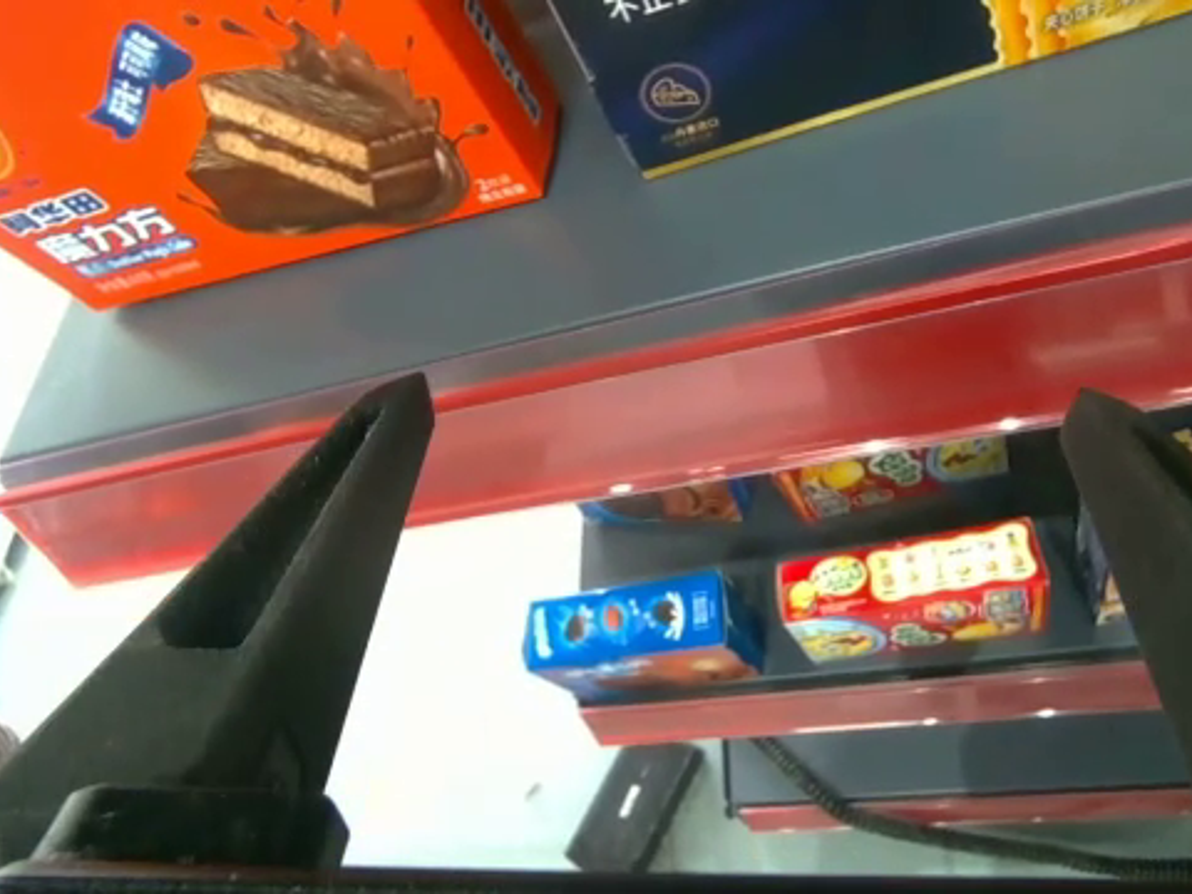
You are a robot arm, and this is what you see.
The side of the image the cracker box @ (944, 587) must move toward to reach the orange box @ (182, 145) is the left.
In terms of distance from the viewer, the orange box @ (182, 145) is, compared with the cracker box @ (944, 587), closer.
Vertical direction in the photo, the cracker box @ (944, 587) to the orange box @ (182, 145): up.
